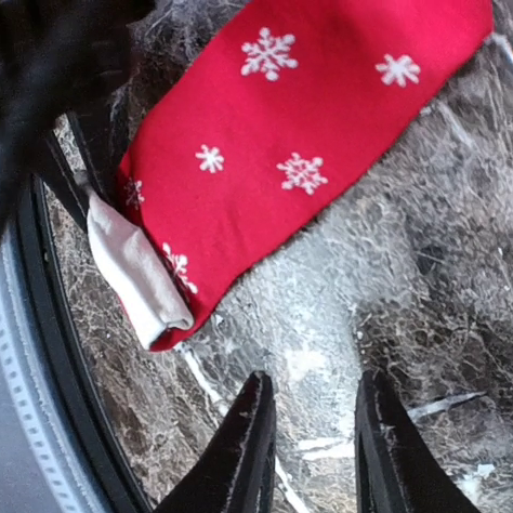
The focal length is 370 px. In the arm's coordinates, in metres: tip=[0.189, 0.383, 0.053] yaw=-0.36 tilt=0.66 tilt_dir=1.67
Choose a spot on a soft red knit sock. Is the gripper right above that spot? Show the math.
Soft red knit sock: at (305, 89)
Where the gripper would land: (360, 346)
Error right in the image ~ -0.015 m
Error up in the image ~ 0.086 m
Image right, in the arm's axes = (cos(yaw), sin(yaw)) = (cos(-0.36), sin(-0.36)) = (0.936, -0.352)
Image up, in the arm's axes = (-sin(yaw), cos(yaw)) = (0.352, 0.936)
Move = error right * image right + error up * image up = -0.015 * (0.936, -0.352) + 0.086 * (0.352, 0.936) = (0.016, 0.086) m
New position = tip + move = (0.189, 0.383) + (0.016, 0.086) = (0.205, 0.469) m
Length of the move = sqrt(0.016**2 + 0.086**2) = 0.087 m
Lined up (within 0.02 m)? 0.087 >= 0.02, so no
